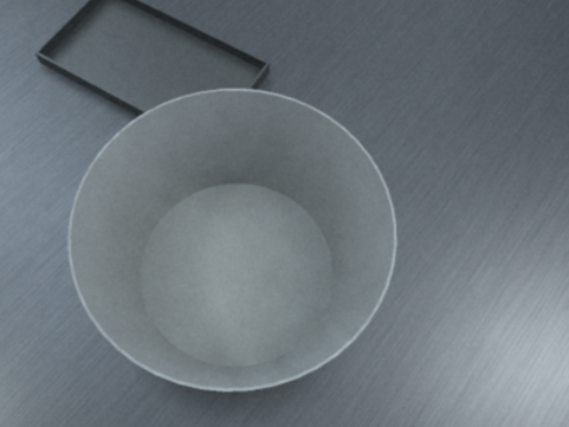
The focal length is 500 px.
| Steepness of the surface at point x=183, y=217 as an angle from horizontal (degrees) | 0 |
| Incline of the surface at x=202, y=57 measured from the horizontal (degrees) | 0 |
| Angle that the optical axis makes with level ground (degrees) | 65 |
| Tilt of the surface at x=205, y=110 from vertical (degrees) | 14 |
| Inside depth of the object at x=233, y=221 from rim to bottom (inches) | 2.8 |
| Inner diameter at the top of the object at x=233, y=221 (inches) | 6.1 |
